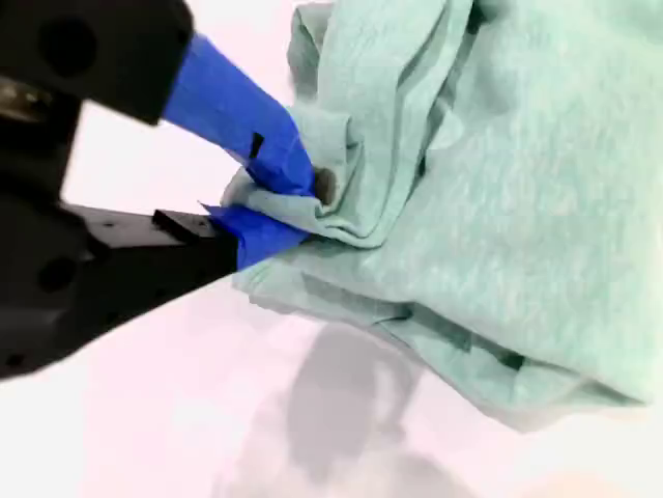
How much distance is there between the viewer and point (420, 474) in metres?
0.123

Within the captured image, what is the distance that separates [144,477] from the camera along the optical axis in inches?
7.82

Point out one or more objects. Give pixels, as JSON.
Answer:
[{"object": "t-shirt", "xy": [517, 208]}]

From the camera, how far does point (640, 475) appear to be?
95 millimetres

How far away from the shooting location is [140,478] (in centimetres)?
20.0

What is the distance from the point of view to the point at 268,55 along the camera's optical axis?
214 mm

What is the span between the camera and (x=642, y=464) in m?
0.095

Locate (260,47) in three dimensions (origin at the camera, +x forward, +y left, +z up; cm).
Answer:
(21.8, 4.5, 10.2)

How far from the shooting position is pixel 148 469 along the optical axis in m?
0.198

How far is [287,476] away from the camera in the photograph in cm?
15.1

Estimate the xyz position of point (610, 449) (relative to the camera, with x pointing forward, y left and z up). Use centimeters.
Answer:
(9.9, -5.5, -5.0)
